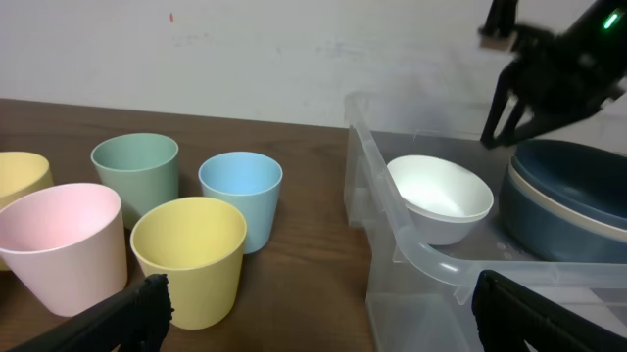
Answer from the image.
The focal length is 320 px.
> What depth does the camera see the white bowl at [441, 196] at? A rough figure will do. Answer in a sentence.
From the lens, the white bowl at [441, 196] is about 396 millimeters away.
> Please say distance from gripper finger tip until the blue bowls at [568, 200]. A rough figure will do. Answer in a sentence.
The blue bowls at [568, 200] lies roughly 315 millimeters from the fingertips.
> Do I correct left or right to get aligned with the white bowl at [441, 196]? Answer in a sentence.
The side of the gripper that the white bowl at [441, 196] is on is the right.
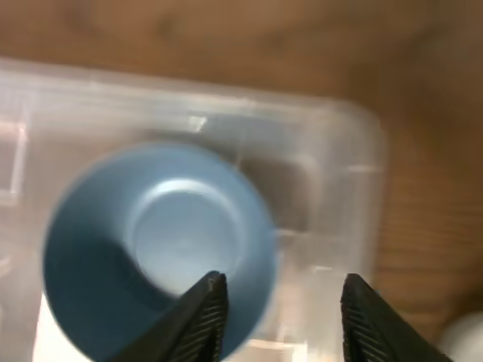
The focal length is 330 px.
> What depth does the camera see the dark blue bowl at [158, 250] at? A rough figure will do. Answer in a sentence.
From the lens, the dark blue bowl at [158, 250] is about 290 millimeters away.
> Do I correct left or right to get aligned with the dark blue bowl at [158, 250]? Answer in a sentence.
The side of the gripper that the dark blue bowl at [158, 250] is on is the left.
